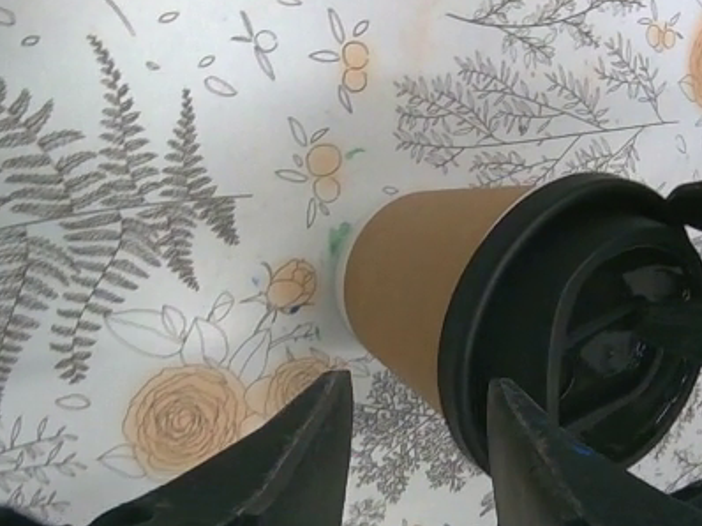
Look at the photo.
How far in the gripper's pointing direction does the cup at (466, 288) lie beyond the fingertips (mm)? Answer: 27 mm
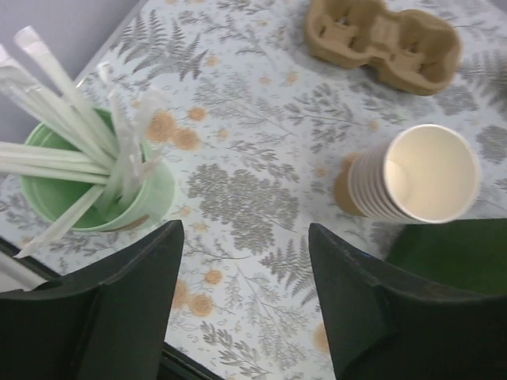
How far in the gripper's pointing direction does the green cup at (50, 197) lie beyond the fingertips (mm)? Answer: 91 mm
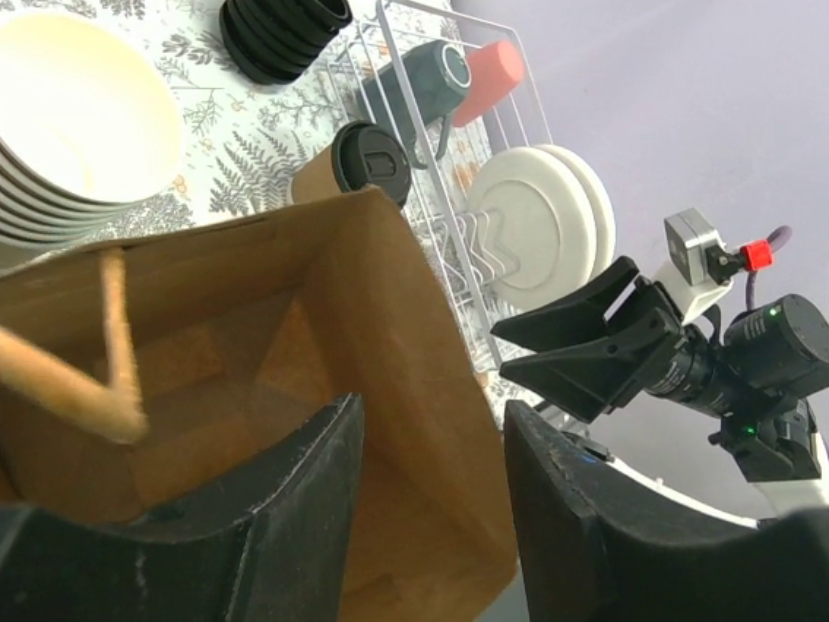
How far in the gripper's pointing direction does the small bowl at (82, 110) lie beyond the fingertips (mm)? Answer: 160 mm
